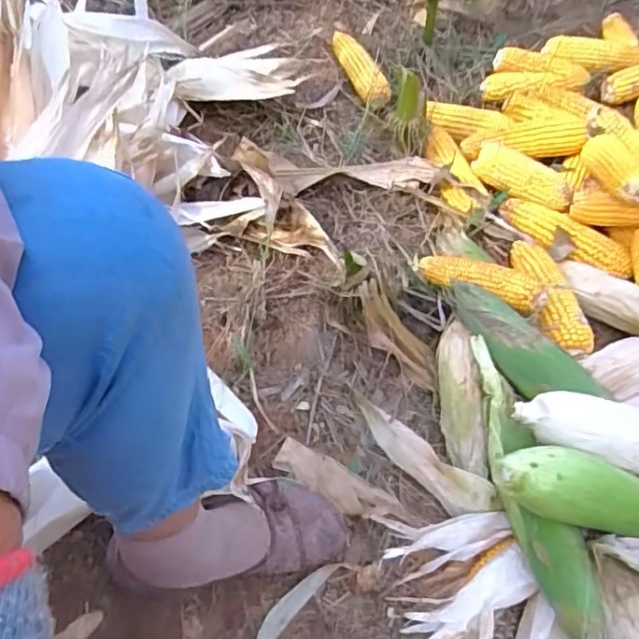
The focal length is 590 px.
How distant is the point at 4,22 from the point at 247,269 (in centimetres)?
43.7

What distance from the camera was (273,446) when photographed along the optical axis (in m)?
0.710

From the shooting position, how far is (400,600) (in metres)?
0.624

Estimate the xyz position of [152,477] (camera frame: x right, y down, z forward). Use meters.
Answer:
(-0.110, 0.105, 0.391)

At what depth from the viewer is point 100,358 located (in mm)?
294

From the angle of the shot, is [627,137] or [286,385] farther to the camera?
[627,137]

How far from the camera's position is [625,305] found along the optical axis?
80.2 centimetres

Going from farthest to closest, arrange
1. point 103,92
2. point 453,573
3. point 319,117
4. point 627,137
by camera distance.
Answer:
1. point 319,117
2. point 627,137
3. point 103,92
4. point 453,573

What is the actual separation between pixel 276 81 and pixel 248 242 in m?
0.313

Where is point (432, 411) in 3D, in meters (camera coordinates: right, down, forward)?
(0.145, 0.118, 0.759)

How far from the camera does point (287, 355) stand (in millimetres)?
801

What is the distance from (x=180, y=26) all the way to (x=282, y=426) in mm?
923

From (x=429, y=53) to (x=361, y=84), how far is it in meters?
0.182

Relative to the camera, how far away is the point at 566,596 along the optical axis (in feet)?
1.839

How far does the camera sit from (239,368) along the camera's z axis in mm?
758

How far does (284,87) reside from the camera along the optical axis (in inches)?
39.34

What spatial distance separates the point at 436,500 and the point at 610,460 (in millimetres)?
196

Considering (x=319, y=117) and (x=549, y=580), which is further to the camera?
(x=319, y=117)

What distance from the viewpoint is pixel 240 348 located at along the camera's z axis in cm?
75.2

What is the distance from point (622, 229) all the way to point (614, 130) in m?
0.186

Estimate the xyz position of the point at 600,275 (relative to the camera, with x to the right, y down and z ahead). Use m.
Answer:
(0.402, -0.063, 0.844)

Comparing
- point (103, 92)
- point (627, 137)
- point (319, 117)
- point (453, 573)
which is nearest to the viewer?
point (453, 573)

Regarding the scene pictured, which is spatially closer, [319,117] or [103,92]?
[103,92]
